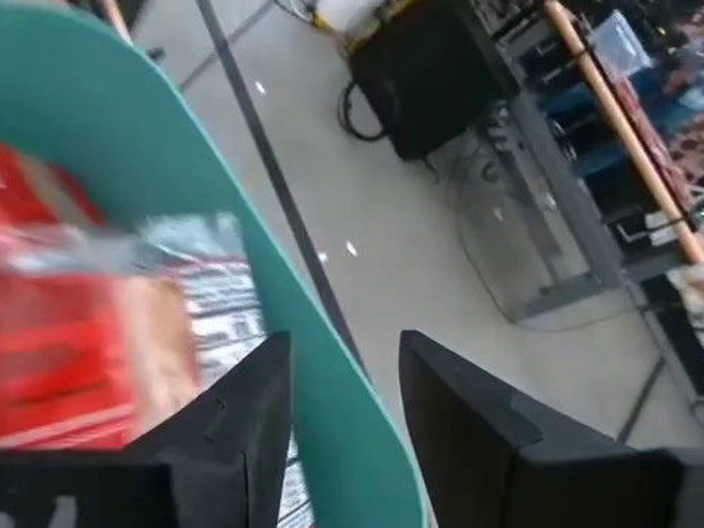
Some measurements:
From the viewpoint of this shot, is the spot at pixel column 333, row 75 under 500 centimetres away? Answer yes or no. yes
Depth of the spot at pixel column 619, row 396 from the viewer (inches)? 125.9 inches
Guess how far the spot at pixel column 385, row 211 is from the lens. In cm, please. 214.1 centimetres
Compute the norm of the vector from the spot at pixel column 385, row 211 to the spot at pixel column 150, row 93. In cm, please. 196.7 centimetres
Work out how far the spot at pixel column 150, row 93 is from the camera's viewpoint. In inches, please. 7.6 inches
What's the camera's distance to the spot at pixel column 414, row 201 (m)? 2.353 metres
